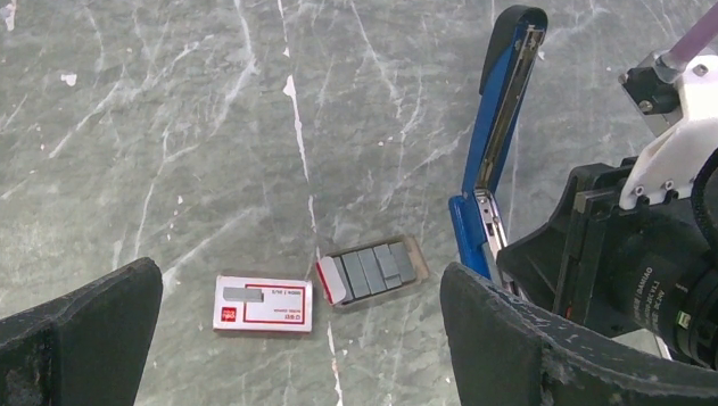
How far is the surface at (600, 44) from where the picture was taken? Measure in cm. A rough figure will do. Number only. 54
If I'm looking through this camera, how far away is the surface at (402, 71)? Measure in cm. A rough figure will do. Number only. 46
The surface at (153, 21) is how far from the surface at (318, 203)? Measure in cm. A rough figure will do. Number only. 21
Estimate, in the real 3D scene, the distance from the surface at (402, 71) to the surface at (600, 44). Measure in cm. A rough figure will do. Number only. 23
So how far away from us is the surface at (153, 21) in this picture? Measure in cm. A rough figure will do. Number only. 41
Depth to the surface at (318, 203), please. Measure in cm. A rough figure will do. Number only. 40
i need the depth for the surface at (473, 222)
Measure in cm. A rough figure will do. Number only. 40
